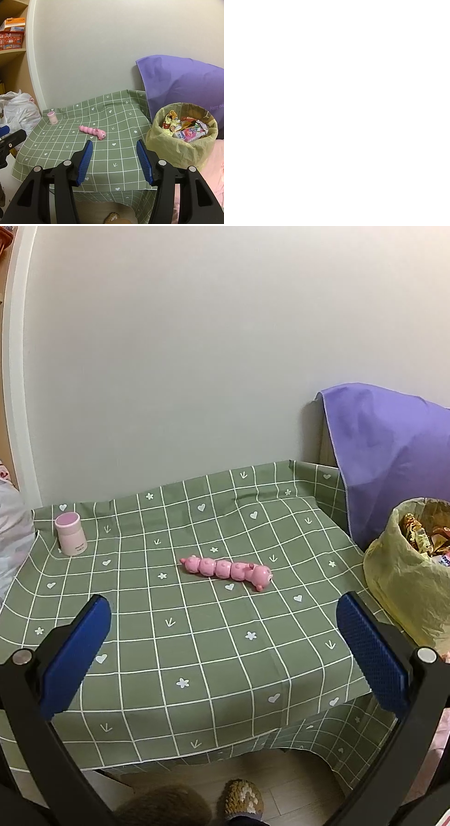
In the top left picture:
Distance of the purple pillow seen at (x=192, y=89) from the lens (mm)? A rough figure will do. 416
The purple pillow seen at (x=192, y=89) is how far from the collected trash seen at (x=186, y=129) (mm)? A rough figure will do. 296
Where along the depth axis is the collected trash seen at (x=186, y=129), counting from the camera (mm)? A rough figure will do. 252
